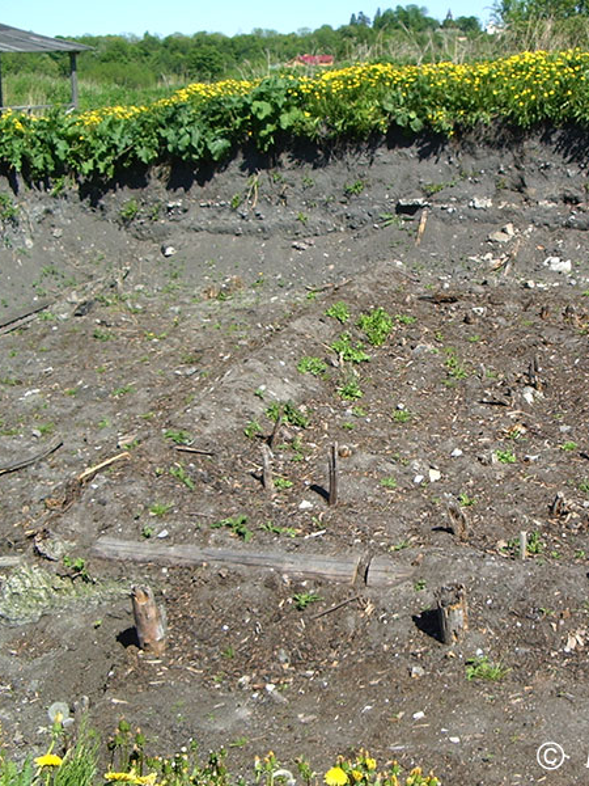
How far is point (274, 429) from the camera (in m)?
7.533
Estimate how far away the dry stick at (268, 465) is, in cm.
697.3
